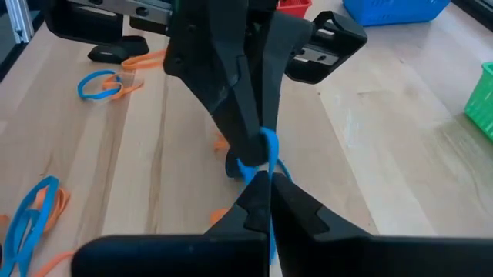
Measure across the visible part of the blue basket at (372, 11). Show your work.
Actual size ≈ 13.7 cm
Opposite edges: (349, 13), (440, 13)
Size in the image = 440 - 349 = 91 px
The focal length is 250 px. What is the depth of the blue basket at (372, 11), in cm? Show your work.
Depth = focal length × actual size / size in the image = 250 × 13.7 / 91 = 37.6 cm
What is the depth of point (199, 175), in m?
0.247
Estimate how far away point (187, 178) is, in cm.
24.5
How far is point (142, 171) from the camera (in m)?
0.251
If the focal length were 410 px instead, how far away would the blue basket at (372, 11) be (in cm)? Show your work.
Depth = focal length × actual size / size in the image = 410 × 13.7 / 91 = 61.7 cm
